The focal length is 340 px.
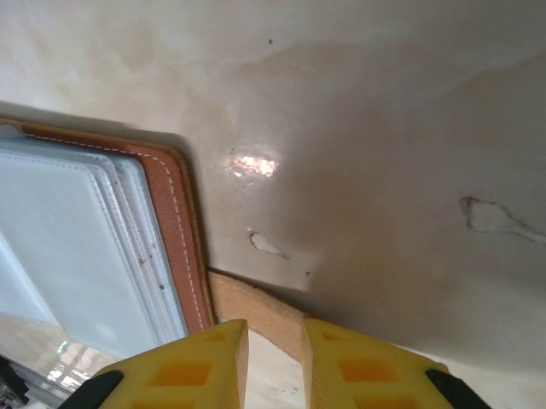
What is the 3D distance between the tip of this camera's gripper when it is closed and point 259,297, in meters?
0.012

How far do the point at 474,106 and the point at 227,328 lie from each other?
0.229 feet

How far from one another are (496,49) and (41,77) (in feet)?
0.343

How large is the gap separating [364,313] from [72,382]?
254mm

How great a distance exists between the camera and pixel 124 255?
0.099 metres

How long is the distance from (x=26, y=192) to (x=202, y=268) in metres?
0.056

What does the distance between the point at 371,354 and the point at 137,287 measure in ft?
0.243

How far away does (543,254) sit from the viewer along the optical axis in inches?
2.46

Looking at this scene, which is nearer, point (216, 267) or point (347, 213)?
point (347, 213)

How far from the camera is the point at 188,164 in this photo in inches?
3.36

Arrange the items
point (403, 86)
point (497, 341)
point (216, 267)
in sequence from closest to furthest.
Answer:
point (403, 86) → point (497, 341) → point (216, 267)

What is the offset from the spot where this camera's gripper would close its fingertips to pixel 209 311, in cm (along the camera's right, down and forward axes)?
(-2.2, -0.1, 1.7)

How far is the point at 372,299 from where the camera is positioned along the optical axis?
86 mm

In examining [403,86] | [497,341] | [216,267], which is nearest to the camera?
[403,86]

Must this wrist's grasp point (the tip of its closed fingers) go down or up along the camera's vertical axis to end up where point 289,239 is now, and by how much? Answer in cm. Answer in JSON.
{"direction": "up", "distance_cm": 2.7}

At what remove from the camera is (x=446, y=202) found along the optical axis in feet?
0.212

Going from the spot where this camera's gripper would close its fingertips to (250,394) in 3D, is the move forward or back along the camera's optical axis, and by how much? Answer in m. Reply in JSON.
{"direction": "forward", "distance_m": 0.049}

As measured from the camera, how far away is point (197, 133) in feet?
0.259

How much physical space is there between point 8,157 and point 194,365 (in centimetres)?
7.7

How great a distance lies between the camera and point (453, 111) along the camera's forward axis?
0.183ft

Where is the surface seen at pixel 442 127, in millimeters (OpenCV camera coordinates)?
(29, -14, 58)

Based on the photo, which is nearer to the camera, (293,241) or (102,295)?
(293,241)

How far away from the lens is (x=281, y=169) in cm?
7.5

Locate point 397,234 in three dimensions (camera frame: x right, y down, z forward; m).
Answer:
(0.027, 0.006, 0.073)

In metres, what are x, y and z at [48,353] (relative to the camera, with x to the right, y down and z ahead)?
(-0.157, 0.101, 0.231)

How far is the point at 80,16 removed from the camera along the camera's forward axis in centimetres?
7.4
